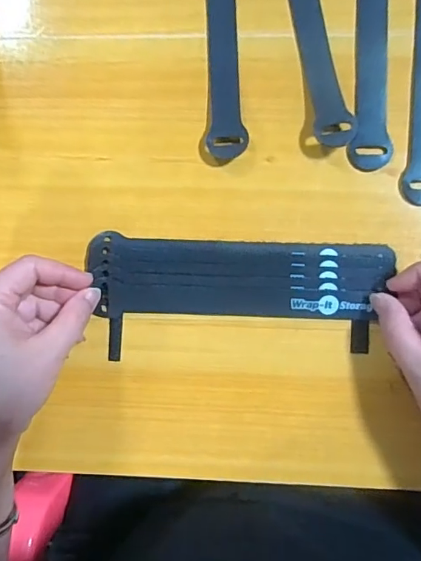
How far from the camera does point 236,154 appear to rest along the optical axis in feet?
1.074

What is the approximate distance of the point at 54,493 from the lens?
15.15 inches

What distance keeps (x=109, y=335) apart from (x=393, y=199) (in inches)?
8.29

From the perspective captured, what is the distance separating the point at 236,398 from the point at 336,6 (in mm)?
276

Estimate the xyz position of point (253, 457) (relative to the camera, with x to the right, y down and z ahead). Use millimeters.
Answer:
(29, 119, 320)

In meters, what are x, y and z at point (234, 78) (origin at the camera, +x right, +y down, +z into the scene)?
(0.016, -0.139, 0.333)

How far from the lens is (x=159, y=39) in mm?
343

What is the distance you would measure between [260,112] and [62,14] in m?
0.160

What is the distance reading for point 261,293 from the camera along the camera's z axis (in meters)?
0.317

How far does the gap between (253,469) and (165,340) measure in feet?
0.344

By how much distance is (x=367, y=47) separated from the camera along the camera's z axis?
33.0 centimetres

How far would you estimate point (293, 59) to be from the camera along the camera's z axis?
1.094 feet

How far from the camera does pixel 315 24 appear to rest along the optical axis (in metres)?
0.334

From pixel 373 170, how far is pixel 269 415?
0.177 metres

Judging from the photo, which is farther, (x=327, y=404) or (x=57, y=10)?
(x=57, y=10)

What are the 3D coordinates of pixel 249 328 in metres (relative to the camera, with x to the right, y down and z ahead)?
(0.026, 0.032, 0.318)

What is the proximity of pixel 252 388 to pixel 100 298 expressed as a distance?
0.118 metres

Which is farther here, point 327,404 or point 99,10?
point 99,10

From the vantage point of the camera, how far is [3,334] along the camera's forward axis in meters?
0.266

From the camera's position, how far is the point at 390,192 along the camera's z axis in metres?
0.321
